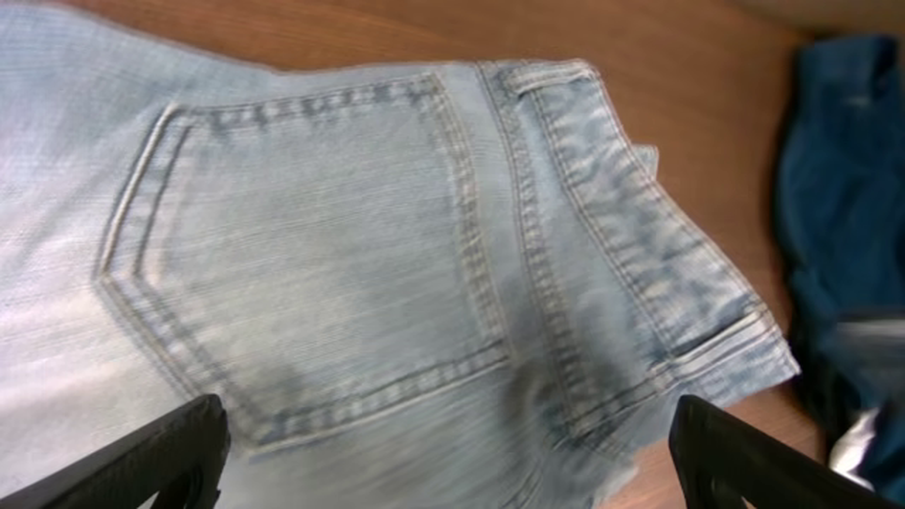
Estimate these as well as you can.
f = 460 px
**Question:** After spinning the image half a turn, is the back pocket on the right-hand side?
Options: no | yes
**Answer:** yes

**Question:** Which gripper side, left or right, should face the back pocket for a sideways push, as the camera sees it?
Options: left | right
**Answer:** left

